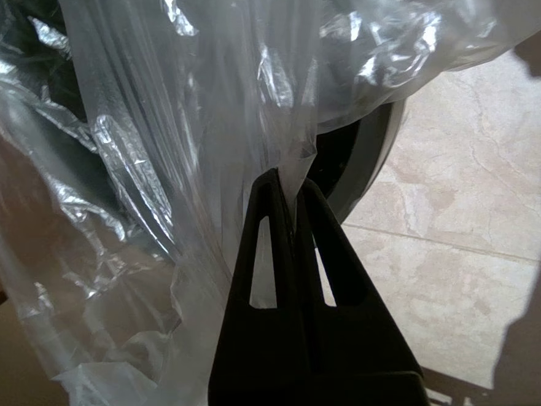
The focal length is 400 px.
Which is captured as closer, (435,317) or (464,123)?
(464,123)

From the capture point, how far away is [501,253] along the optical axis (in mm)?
454

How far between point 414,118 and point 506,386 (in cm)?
40.3

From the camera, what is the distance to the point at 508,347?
51.7 cm

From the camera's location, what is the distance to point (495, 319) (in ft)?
1.653

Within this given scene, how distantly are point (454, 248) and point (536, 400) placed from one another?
0.866ft

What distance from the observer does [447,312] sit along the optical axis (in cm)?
53.2

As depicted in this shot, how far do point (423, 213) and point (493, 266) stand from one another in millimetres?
100

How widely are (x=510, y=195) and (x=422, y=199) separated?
0.087m

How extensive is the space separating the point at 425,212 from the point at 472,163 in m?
0.080

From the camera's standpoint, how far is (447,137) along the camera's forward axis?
16.31 inches

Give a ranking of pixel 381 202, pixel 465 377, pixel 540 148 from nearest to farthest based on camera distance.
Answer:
pixel 540 148
pixel 381 202
pixel 465 377

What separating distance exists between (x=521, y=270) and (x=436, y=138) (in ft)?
0.598

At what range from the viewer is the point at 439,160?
0.430m

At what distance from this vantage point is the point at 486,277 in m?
0.478

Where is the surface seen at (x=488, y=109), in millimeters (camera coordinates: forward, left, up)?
(383, -208, 90)

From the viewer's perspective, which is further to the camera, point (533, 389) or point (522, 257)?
point (533, 389)

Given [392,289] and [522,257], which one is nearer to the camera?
[522,257]

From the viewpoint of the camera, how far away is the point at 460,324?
53.2cm

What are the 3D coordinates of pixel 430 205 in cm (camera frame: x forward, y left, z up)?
(46.3, -18.3, -0.3)

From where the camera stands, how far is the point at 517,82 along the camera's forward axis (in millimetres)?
361

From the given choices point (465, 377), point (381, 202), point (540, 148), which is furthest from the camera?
point (465, 377)

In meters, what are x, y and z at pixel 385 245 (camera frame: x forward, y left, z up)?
(0.521, -0.148, -0.055)
